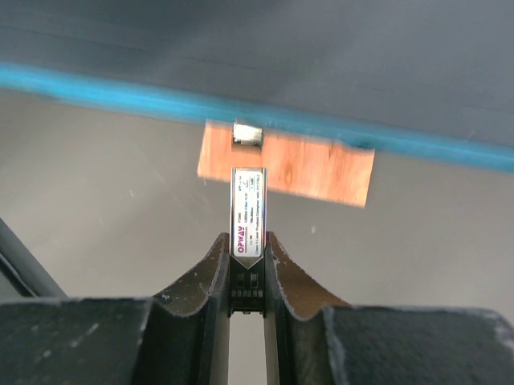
Roughly how long would you say the white label is? Measure in mm. Roughly is fine. Just the number.
Answer: 32
How much is the width of the white label? Measure in mm. Roughly is fine. Just the number.
Answer: 11
Say the depth of the white label. Measure in mm. Roughly is fine. Just the number.
Answer: 114
